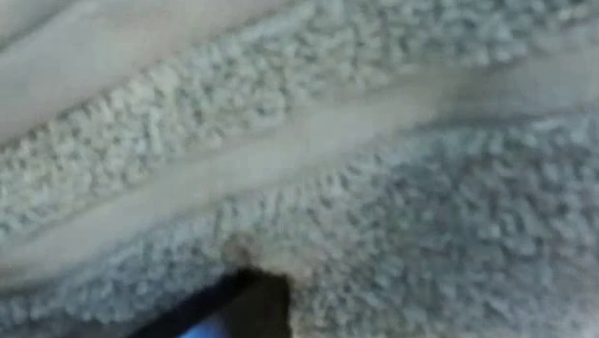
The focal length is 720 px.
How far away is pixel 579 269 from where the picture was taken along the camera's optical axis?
0.123m

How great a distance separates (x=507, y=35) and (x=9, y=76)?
76 millimetres

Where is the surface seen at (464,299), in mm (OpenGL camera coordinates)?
(29, -23, -127)

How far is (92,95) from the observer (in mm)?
113

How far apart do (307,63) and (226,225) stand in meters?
0.032

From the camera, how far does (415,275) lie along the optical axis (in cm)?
12.6

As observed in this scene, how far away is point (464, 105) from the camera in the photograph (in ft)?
0.379

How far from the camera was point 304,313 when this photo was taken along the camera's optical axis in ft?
0.431

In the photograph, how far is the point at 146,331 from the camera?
10.9cm

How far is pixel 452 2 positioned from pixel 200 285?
0.063m

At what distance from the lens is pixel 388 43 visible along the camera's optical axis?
110 mm

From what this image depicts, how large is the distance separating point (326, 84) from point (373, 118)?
0.010 metres

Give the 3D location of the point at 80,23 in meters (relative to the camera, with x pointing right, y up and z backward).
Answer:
(-0.033, 0.022, -0.108)

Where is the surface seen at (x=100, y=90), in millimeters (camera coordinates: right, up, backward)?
(-31, 12, -113)

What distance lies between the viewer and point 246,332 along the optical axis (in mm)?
121

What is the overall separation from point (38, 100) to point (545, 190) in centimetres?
8.2

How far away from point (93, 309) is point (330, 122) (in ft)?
0.173

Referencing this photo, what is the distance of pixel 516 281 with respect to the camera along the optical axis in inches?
4.90
